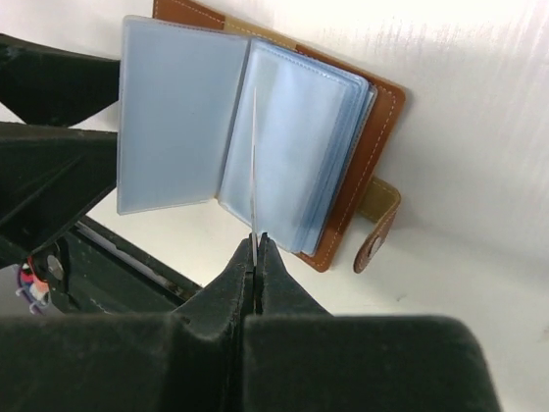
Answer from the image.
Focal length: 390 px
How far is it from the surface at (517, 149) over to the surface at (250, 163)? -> approx. 4.8 inches
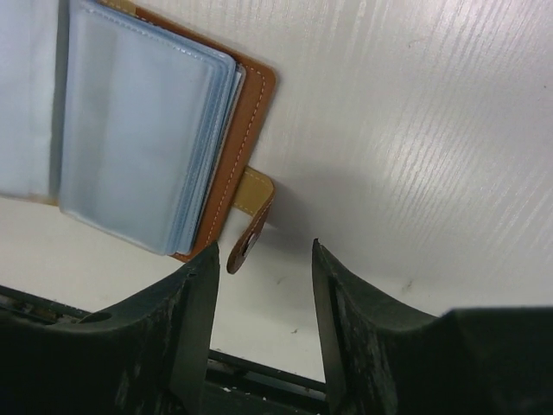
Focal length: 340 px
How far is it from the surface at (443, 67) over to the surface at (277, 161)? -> approx. 2.8 inches
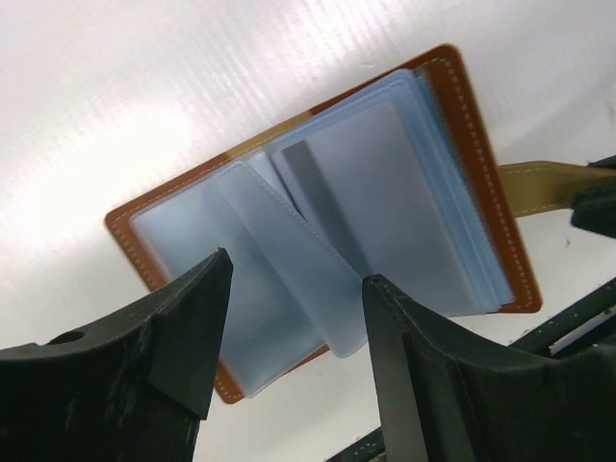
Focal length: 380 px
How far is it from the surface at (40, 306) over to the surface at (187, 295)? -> approx. 3.7 inches
